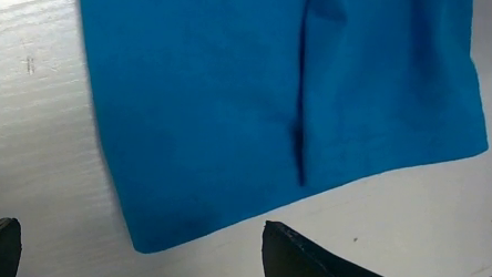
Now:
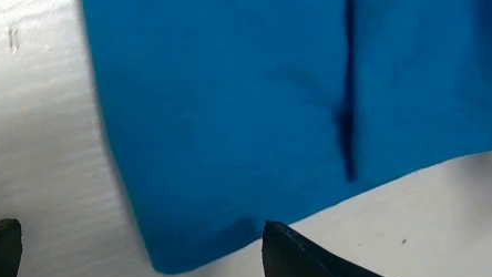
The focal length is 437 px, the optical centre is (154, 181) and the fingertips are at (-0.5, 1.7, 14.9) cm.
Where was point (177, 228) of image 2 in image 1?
[154, 216]
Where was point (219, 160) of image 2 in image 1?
[191, 163]
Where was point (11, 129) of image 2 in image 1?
[26, 133]
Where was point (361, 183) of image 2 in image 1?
[311, 187]
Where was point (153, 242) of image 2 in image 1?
[135, 228]
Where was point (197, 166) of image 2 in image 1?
[173, 168]
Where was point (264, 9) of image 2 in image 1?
[230, 45]
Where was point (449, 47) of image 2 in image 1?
[386, 79]
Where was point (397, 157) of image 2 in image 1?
[341, 167]
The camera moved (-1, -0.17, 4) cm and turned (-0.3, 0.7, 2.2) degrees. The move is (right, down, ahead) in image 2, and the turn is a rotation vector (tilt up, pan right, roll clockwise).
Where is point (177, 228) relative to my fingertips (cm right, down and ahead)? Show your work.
In image 1: (154, 216)
Lens distortion: small
Without the rotation = (154, 216) rotated by (0.3, -0.7, -2.2) degrees = (150, 214)
Parallax in x = 150 - 177 = -27 px
Pixels from centre = 150 - 154 = -4 px
Depth = (focal length · move right - pixels from centre · move ahead) / parallax = (437 · (-1) - (-4) · 4) / (-27) = (-437 - (-16)) / (-27) = -421 / (-27) = 15.6 cm
Right of the camera = (x - centre x) · depth / focal length = (177 - 154) · 15.6 / 437 = 0.8 cm
Down from the camera = (y - centre y) · depth / focal length = (228 - 181) · 15.6 / 437 = 1.7 cm
Offset = (right, down, depth) - fingertips = (0.8, 1.7, 15.6) - (-0.5, 1.7, 14.9) = (1.3, 0.0, 0.7) cm
Would closing now pinch that exact spot? yes
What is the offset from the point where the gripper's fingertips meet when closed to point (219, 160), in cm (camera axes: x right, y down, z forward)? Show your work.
In image 1: (191, 163)
Lens distortion: small
Without the rotation = (191, 163) rotated by (0.3, -0.7, -2.2) degrees = (185, 159)
Parallax in x = 185 - 219 = -34 px
Pixels from centre = 185 - 154 = 31 px
Depth = (focal length · move right - pixels from centre · move ahead) / parallax = (437 · (-1) - 31 · 4) / (-34) = (-437 - 124) / (-34) = -561 / (-34) = 16.5 cm
Right of the camera = (x - centre x) · depth / focal length = (219 - 154) · 16.5 / 437 = 2.5 cm
Down from the camera = (y - centre y) · depth / focal length = (160 - 181) · 16.5 / 437 = -0.8 cm
Offset = (right, down, depth) - fingertips = (2.5, -0.8, 16.5) - (-0.5, 1.7, 14.9) = (3.0, -2.5, 1.6) cm
Would closing now pinch that exact spot? no
